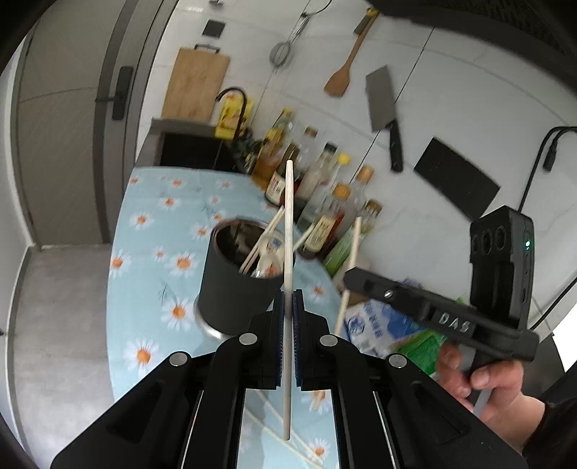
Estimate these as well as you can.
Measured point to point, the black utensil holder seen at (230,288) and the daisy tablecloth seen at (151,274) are 20.7cm apart.
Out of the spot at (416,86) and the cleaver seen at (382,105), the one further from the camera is the cleaver seen at (382,105).
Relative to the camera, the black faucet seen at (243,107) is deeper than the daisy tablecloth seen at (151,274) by 51.4cm.
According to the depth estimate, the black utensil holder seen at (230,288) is 23.9cm from the camera.
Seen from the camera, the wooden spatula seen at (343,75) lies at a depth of 51.6cm.
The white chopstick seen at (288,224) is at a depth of 13.3cm.
